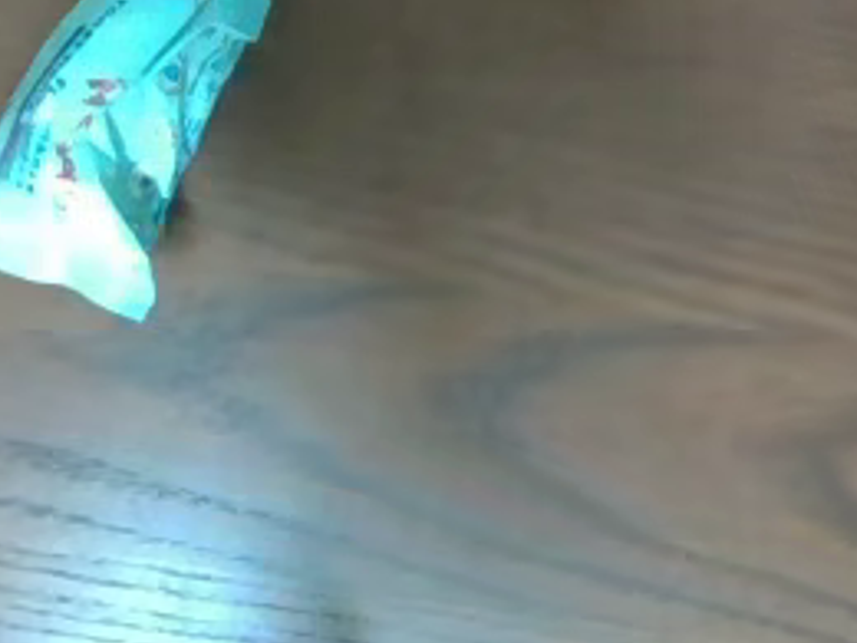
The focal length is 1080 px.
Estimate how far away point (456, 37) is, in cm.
34.7
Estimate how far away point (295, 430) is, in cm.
32.8
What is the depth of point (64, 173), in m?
0.278
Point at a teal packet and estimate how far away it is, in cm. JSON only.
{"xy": [74, 179], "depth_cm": 27.8}
